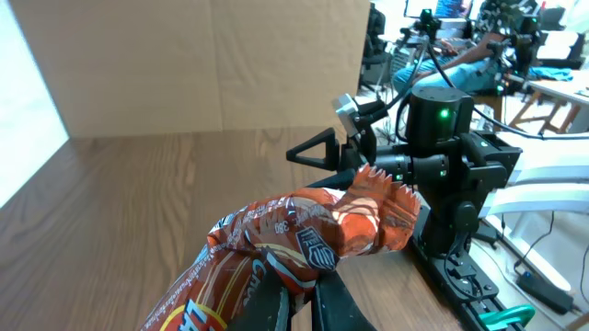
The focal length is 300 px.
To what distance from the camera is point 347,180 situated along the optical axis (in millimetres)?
356

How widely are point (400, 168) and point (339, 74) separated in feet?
1.831

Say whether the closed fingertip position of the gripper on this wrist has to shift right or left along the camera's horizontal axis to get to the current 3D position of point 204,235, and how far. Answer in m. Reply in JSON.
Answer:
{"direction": "left", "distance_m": 0.165}

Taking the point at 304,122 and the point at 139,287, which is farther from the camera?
the point at 304,122

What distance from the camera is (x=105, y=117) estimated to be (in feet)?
2.525

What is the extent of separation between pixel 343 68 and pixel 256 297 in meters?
0.865

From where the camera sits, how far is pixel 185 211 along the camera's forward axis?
0.593 meters

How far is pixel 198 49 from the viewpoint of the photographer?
0.741m

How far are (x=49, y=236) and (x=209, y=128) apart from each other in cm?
45.2

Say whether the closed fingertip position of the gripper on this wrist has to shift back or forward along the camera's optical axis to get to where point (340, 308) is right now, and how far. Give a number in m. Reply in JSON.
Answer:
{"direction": "back", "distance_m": 0.034}

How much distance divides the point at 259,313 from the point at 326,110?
0.875 m

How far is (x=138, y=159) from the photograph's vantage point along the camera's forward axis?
2.480 ft

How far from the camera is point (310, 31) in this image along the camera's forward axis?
0.783 meters

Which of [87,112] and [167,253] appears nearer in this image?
[167,253]

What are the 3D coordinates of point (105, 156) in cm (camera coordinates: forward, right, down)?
(76.2, -49.2, -2.3)

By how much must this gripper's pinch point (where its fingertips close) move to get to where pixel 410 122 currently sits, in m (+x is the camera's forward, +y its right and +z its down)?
(0.271, 0.141, -0.087)

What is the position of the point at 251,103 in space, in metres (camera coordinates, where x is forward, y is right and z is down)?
(0.849, -0.128, -0.177)

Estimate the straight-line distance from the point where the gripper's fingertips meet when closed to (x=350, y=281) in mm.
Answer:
406

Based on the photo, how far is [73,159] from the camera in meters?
0.745

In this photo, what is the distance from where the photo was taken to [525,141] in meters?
0.415

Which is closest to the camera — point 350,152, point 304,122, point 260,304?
point 260,304

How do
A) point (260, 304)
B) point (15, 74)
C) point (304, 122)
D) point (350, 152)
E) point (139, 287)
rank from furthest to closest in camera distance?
1. point (304, 122)
2. point (15, 74)
3. point (139, 287)
4. point (350, 152)
5. point (260, 304)

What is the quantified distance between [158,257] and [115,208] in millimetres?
179

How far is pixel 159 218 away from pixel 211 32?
459mm

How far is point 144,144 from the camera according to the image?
2.715 ft

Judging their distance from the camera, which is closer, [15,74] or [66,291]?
[66,291]

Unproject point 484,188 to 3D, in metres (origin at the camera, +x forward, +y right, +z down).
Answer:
(0.384, 0.243, 0.030)
